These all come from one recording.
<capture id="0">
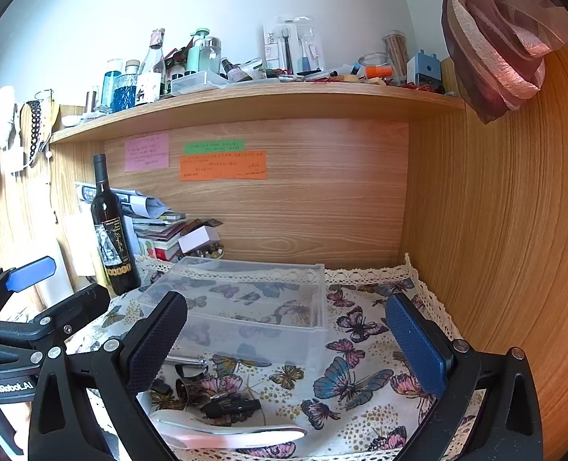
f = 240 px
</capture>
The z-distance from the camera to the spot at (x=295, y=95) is twenty-six centimetres.
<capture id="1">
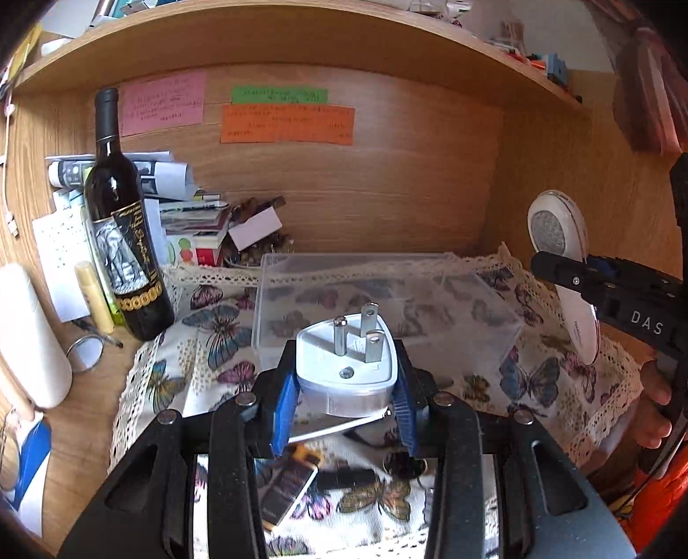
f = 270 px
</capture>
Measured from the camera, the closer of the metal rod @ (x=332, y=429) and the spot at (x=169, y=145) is the metal rod @ (x=332, y=429).
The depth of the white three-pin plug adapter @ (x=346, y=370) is ten centimetres.
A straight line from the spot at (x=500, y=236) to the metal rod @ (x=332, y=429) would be forty-eight centimetres long.
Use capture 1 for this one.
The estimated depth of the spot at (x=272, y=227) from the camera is thirty-six centimetres.
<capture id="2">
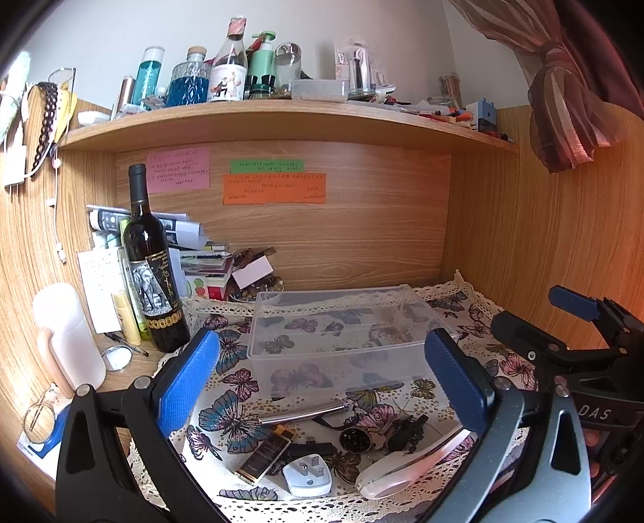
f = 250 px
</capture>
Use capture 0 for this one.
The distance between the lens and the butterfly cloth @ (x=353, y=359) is twenty-seven centimetres.
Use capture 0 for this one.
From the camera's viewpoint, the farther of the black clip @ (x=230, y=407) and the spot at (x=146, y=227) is the spot at (x=146, y=227).
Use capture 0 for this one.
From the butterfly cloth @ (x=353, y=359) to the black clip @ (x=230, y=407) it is seventeen centimetres.
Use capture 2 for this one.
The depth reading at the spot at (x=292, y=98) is twenty-three centimetres.
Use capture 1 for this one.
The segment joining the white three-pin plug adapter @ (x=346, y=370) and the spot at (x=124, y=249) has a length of twenty-five centimetres.
